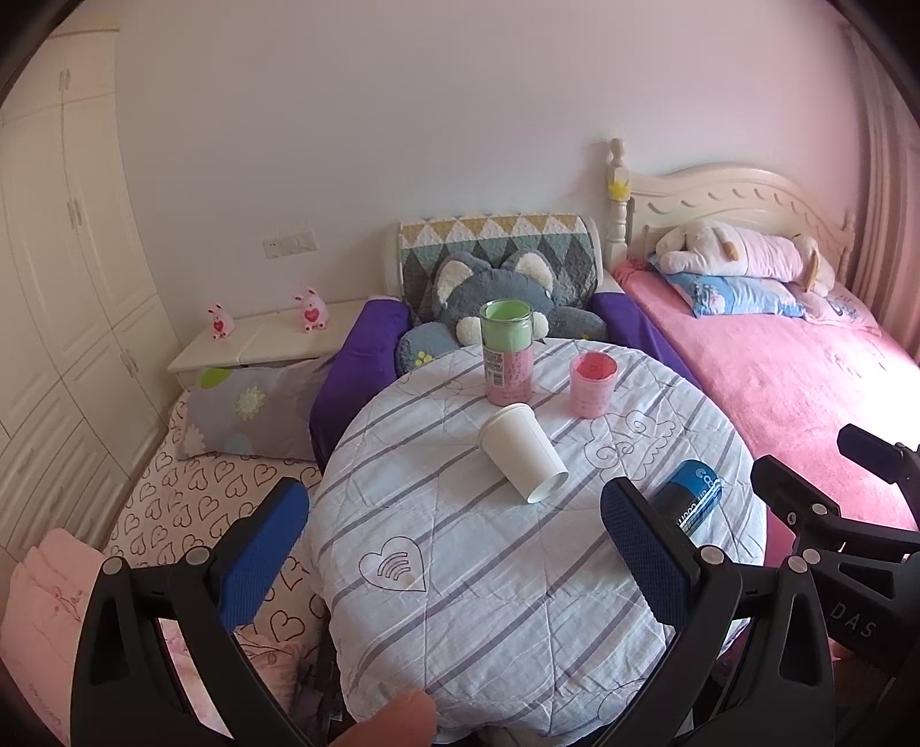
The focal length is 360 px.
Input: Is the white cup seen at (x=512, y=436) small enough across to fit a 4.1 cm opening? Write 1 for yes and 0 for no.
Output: 0
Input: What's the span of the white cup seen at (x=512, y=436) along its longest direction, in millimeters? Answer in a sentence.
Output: The longest side of the white cup seen at (x=512, y=436) is approximately 104 mm.
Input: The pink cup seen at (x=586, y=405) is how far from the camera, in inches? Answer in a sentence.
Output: Relative to the camera, the pink cup seen at (x=586, y=405) sits at a depth of 17.4 in.
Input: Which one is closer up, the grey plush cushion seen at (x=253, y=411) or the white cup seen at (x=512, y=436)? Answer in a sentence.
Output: Checking the grey plush cushion seen at (x=253, y=411) against the white cup seen at (x=512, y=436), the one with less depth is the white cup.
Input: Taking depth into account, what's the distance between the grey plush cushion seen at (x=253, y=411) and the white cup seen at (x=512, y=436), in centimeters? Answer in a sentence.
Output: In the real scene, the grey plush cushion seen at (x=253, y=411) and the white cup seen at (x=512, y=436) are separated by 96.8 cm, point to point.
